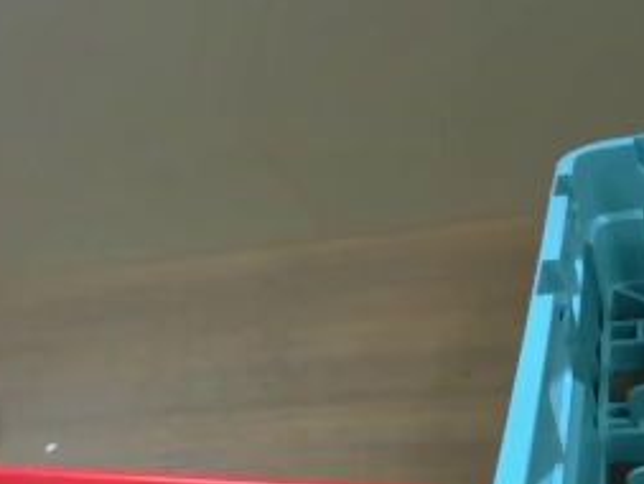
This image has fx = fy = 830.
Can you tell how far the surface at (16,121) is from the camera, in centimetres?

approx. 76.1 cm

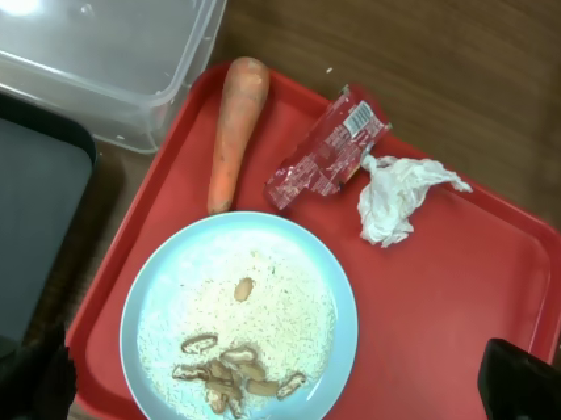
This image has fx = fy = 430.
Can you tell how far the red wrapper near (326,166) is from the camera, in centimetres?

approx. 35.6 cm

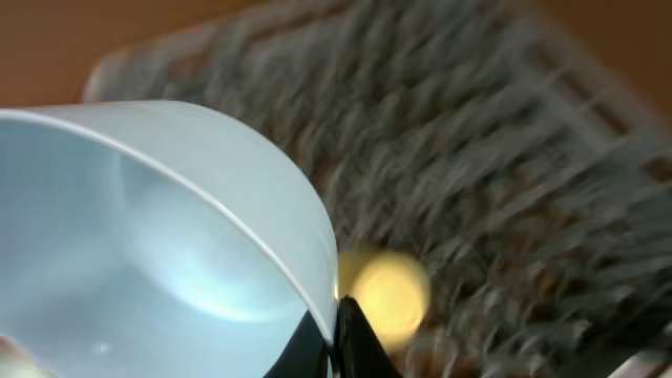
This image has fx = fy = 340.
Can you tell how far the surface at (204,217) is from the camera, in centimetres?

approx. 13.9 cm

